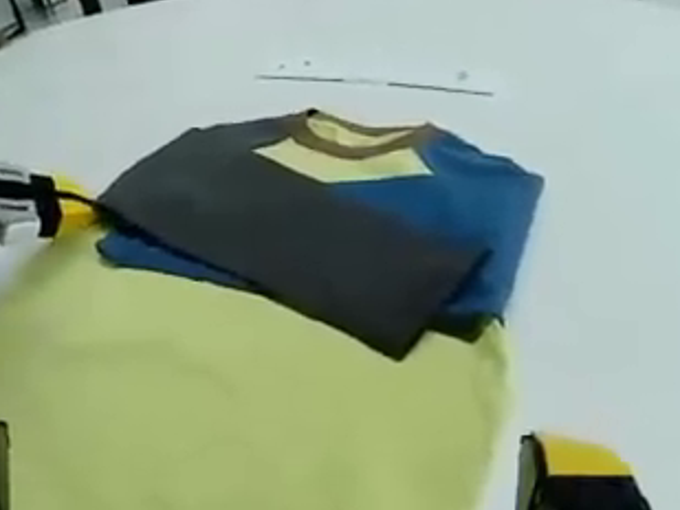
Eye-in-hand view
Which is at less depth: the surface at (119, 212) or the surface at (406, 264)? The surface at (406, 264).
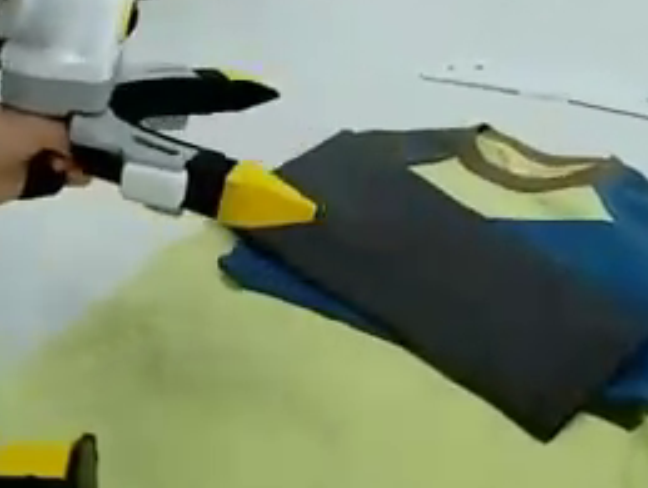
Which is at less depth: the surface at (396, 339) or the surface at (308, 188)? The surface at (396, 339).
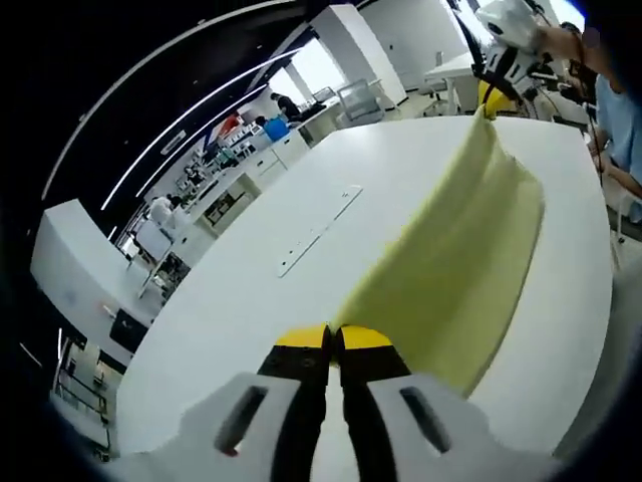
Which is at less depth: the surface at (302, 278) or the surface at (207, 264)? The surface at (302, 278).
